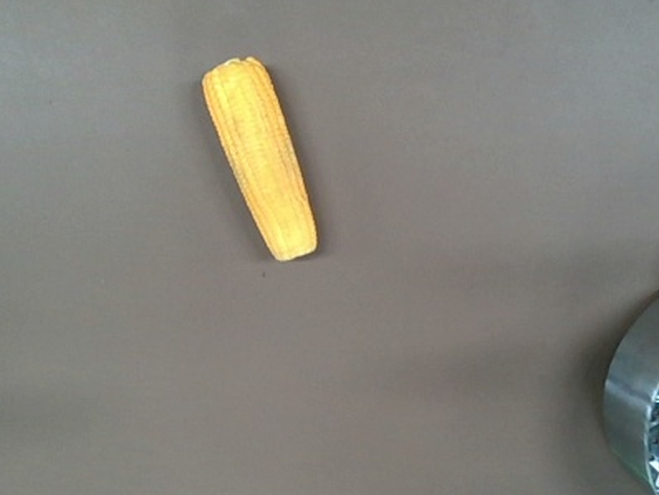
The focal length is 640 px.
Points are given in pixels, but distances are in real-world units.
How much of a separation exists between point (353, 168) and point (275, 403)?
0.707ft

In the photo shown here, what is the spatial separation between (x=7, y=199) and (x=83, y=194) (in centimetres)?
6.1

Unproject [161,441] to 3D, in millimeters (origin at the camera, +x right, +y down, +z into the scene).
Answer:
(-151, 174, 562)

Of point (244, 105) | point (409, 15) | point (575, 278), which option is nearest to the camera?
point (244, 105)

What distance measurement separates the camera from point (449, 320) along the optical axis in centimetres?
55.4

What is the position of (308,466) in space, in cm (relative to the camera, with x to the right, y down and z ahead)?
(-1.9, 20.0, 57.3)

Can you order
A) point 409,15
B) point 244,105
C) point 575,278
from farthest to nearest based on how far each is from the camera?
point 575,278
point 409,15
point 244,105

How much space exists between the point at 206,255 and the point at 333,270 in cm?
10.7

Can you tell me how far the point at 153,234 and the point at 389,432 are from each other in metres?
0.271

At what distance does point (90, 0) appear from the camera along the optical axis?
49.8cm

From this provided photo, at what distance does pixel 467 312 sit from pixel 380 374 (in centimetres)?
9.5

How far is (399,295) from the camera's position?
0.549 metres

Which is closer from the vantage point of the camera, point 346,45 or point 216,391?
point 346,45

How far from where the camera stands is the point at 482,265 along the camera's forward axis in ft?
1.795

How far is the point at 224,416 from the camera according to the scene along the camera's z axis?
0.561 m

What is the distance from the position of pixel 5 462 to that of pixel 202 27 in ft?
1.356

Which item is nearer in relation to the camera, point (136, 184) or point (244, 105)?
point (244, 105)

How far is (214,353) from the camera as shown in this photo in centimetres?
55.0

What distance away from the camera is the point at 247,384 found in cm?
55.7

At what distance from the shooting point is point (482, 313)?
0.554 metres

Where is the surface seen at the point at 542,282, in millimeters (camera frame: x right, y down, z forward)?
(184, 31, 552)

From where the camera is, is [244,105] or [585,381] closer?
[244,105]

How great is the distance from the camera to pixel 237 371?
55.4cm
